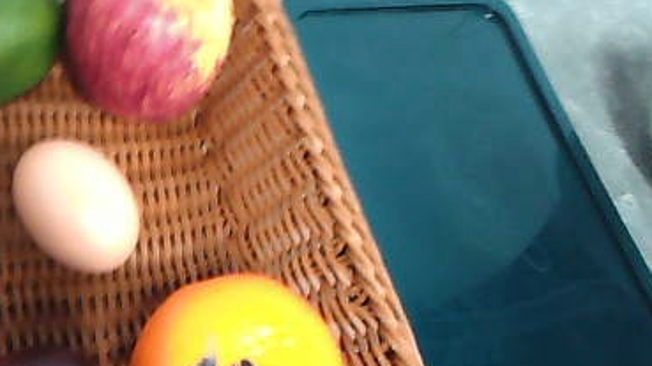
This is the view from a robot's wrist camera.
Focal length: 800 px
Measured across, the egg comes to 2.2 inches.
